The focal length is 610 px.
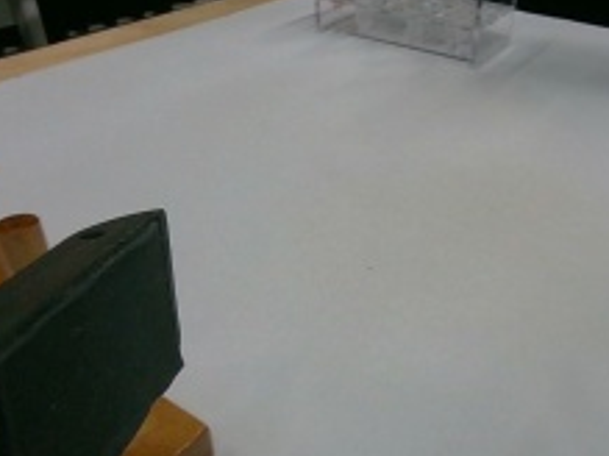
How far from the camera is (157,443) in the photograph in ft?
0.599

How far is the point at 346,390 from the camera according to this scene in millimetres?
211

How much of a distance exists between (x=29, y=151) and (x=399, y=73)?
0.250 meters

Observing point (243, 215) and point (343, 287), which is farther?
point (243, 215)

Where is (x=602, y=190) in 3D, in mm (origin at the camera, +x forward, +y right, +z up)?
(308, 162, 20)

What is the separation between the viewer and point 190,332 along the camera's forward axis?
240mm

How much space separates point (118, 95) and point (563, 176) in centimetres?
29.2

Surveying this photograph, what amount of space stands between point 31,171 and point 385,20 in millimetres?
309

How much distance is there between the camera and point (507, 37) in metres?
0.502

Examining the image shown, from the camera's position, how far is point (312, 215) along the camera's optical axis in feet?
0.985

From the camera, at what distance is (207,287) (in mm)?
260

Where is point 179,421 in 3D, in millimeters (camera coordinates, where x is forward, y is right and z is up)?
(189, -36, -57)

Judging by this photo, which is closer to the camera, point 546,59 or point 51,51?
point 546,59

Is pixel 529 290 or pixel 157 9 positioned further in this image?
pixel 157 9

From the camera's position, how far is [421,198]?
30.9cm

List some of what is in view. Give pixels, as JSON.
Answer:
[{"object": "clear rack", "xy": [418, 4]}]

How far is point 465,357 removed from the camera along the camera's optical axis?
0.717 ft

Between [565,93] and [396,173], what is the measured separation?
7.06 inches
